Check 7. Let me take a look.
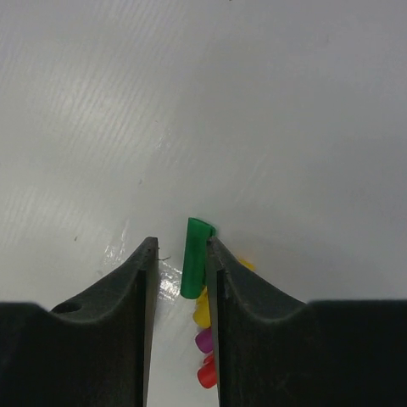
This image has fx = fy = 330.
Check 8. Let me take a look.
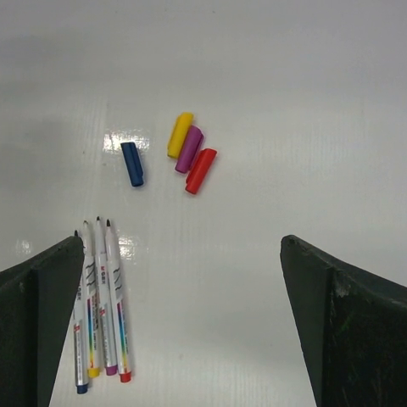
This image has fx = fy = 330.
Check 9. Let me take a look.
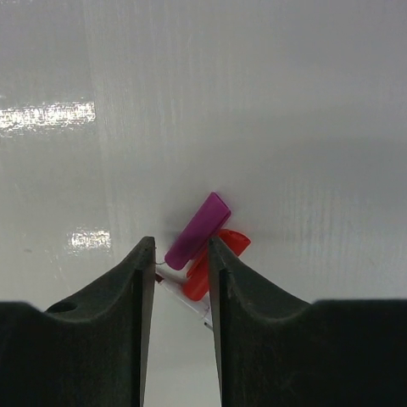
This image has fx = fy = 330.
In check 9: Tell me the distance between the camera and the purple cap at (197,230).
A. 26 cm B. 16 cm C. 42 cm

B.

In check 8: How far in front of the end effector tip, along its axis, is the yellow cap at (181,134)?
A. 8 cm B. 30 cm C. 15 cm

C.

